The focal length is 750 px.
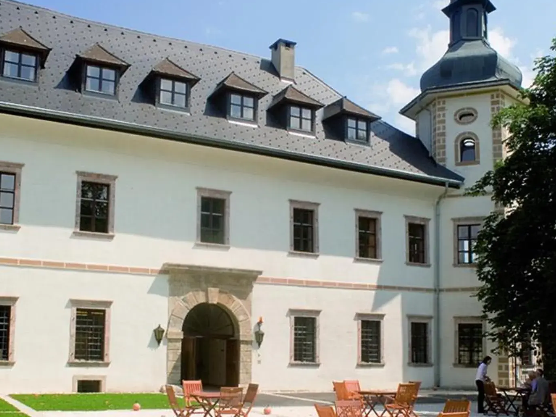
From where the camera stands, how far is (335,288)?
27335 millimetres

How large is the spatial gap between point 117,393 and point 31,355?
2.77 meters

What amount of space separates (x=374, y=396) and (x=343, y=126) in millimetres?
14863

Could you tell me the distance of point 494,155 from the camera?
101 feet

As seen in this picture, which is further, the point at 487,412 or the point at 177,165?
the point at 177,165

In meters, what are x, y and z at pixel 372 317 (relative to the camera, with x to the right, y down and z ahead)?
(3.54, 4.11, 28.03)

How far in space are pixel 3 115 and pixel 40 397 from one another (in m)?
8.19

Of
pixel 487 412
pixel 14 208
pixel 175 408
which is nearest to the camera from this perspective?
pixel 175 408

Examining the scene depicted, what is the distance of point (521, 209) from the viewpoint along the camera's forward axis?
915 inches

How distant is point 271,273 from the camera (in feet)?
85.7

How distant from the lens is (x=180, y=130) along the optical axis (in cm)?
2487

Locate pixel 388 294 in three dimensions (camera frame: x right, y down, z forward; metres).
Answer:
(4.21, 3.29, 28.53)

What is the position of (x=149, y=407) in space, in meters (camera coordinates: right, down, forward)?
(-3.20, 4.94, 18.22)

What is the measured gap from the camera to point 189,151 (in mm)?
24944

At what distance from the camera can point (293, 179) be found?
27225 millimetres

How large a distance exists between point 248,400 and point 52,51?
1632 cm

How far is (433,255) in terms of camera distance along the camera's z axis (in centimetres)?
2998

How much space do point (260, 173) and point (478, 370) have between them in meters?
10.3

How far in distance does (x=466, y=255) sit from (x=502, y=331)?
18.8 feet

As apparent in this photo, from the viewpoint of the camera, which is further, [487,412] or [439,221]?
[439,221]

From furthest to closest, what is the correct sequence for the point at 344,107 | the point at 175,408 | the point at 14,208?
1. the point at 344,107
2. the point at 14,208
3. the point at 175,408

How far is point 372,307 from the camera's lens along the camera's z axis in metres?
28.1

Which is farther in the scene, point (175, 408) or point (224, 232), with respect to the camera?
point (224, 232)
